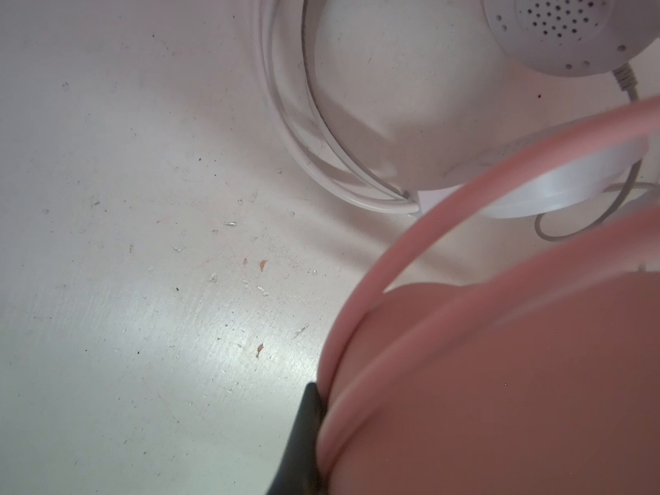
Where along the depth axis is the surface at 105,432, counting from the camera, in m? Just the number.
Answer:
0.198
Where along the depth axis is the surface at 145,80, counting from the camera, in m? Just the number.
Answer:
0.162
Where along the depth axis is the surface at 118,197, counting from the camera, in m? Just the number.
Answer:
0.170
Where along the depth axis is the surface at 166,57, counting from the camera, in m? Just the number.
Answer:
0.162
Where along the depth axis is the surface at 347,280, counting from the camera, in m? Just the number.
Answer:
0.221
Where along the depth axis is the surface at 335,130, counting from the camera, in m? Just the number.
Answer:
0.195
